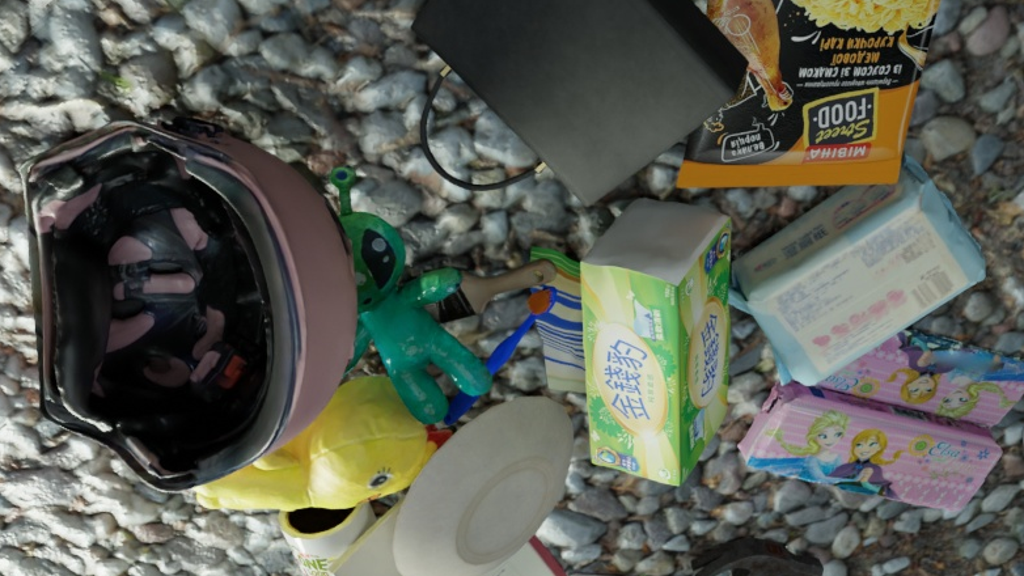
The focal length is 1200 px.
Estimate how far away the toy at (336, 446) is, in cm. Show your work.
Opposite edges: (207, 508), (387, 380)
Real size ≈ 17.1 cm
Size in pixels = √((387 − 207)² + (508 − 380)²) = 221 px
Distance = focal length × real size / size in pixels = 1200 × 17.1 / 221 = 92.9 cm
